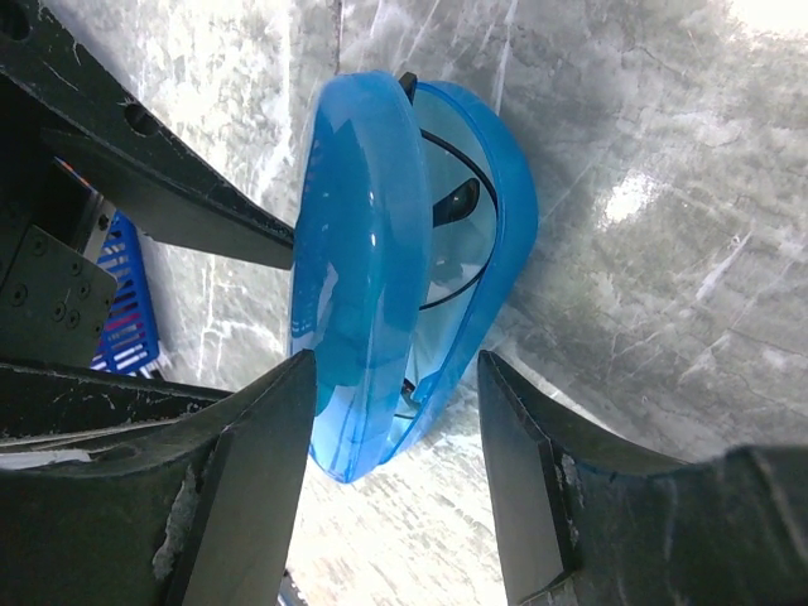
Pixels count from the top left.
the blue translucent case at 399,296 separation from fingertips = 3.6 cm
